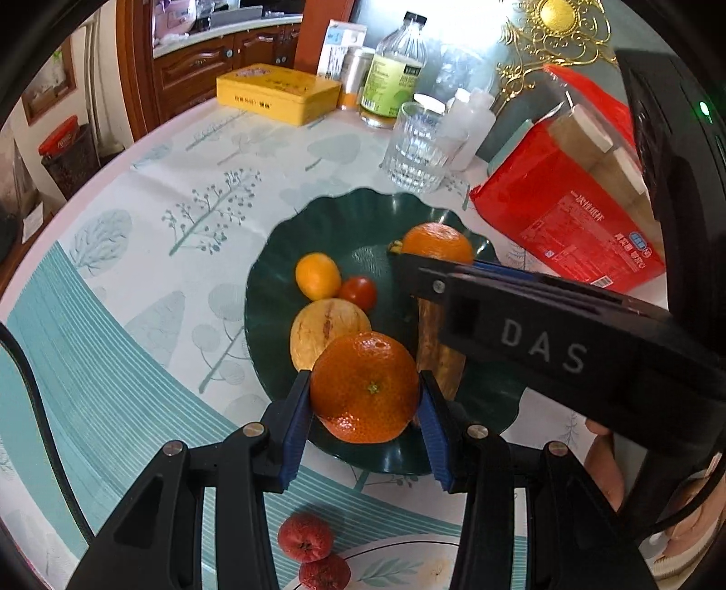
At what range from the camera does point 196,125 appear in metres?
0.283

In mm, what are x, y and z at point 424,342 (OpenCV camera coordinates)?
(42, 23, 181)

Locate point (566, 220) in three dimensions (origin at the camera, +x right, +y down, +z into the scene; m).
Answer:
(0.230, -0.099, 0.242)

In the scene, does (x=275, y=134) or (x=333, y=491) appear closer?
(x=333, y=491)

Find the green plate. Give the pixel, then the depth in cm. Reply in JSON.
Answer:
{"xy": [281, 254], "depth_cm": 20.4}

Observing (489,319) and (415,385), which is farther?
(415,385)

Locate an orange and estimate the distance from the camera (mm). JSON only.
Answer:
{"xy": [365, 385], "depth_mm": 94}

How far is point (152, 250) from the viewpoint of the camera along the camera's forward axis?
0.640 feet

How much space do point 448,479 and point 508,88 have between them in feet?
1.723

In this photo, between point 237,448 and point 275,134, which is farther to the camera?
point 275,134

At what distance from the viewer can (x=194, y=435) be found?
15.0 cm

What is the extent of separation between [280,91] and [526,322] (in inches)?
15.51

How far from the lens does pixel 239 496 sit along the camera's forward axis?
4.9 centimetres

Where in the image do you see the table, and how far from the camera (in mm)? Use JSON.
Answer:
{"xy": [149, 236], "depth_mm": 200}

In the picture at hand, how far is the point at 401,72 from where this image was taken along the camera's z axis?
0.894ft

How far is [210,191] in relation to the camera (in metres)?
0.236

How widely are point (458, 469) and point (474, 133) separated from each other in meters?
0.377

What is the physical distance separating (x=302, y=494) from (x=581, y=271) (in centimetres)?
40.2

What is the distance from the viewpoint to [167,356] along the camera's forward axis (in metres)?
0.166

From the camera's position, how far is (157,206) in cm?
21.4
